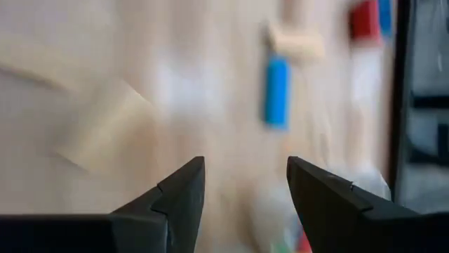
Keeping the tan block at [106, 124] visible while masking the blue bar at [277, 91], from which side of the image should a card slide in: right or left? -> Right.
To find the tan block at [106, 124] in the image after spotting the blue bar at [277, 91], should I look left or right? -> Left.
